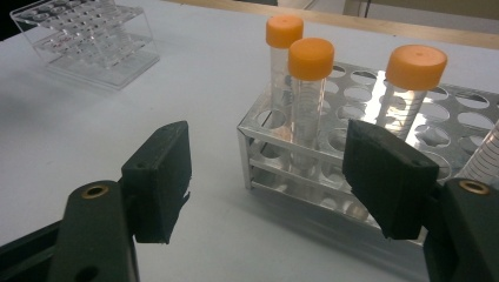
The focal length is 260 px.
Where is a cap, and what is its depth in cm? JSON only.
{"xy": [311, 60], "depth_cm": 11.2}
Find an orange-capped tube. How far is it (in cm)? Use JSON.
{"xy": [418, 61], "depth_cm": 10.1}
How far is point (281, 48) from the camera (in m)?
0.143
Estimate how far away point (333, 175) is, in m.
0.174
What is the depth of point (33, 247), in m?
0.059
